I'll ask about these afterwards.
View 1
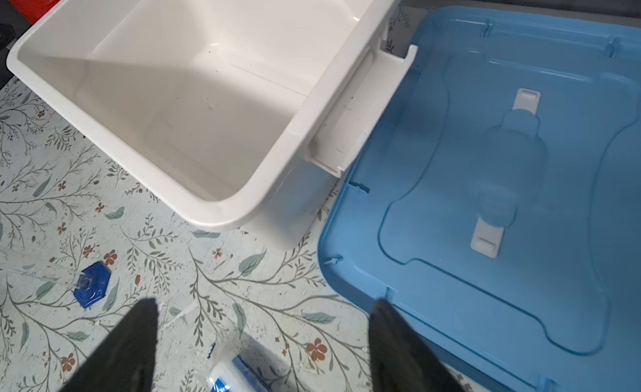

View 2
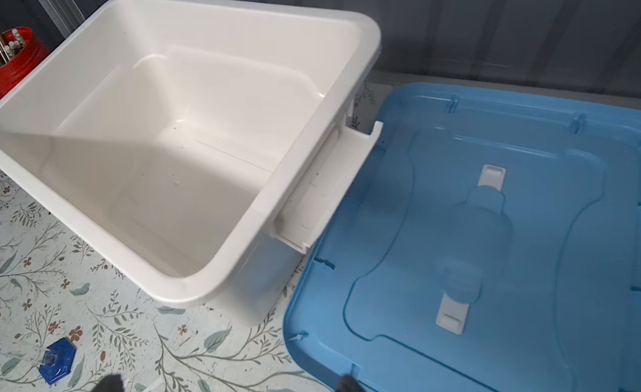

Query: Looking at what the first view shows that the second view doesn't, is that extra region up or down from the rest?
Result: Down.
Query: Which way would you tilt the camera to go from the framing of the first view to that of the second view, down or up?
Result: Up.
